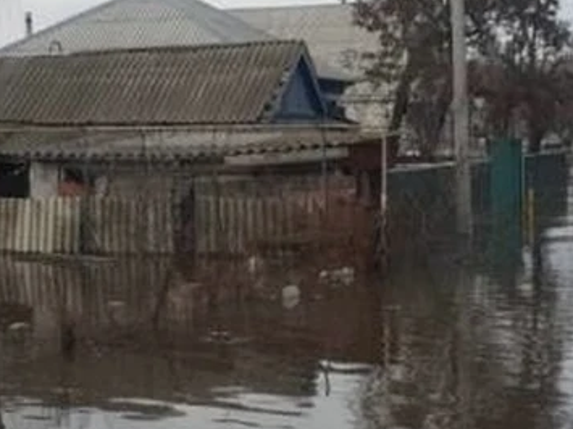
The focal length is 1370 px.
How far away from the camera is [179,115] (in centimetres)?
3159

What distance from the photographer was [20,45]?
157 feet

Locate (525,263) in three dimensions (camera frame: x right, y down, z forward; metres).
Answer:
(3.89, 0.80, 22.18)

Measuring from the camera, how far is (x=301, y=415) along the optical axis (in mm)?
10674

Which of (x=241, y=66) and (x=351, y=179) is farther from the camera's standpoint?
(x=241, y=66)

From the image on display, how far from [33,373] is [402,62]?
3086cm

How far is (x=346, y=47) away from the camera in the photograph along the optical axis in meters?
57.5

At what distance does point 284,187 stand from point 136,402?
42.5ft

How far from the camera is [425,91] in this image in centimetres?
4263

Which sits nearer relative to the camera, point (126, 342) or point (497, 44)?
point (126, 342)

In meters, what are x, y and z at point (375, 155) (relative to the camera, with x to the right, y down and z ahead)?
(1.57, -1.04, 24.09)

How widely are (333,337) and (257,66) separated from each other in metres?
18.2

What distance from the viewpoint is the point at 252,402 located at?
11224 millimetres

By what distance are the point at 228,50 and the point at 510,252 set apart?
451 inches

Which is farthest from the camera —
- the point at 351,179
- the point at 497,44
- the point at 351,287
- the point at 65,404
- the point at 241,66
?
the point at 497,44

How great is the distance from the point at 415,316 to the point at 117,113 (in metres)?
17.9

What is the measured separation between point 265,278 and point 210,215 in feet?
12.9

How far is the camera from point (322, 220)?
2235 cm

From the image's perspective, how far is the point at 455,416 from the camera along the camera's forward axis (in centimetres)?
1028

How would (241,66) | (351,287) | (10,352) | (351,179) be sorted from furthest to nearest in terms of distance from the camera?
(241,66) > (351,179) > (351,287) > (10,352)

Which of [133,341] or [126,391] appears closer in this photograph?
[126,391]

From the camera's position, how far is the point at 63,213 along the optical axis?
25.4 m

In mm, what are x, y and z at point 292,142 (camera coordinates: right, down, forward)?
(120, -1309, 24930)
